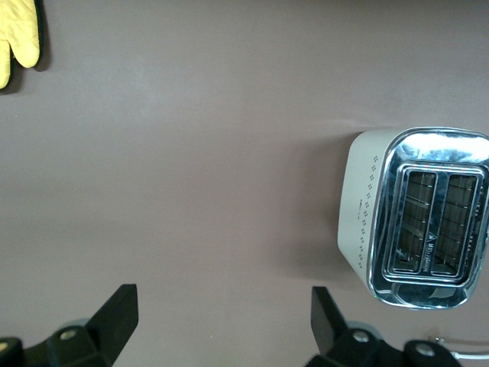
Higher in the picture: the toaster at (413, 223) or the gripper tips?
In the picture, the toaster at (413, 223) appears higher than the gripper tips.

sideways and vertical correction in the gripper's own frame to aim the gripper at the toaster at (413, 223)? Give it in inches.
It's 10 inches right and 1 inch down.

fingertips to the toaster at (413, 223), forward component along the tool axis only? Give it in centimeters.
About 25 centimeters.

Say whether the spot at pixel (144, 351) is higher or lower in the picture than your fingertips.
The spot at pixel (144, 351) is lower in the picture.

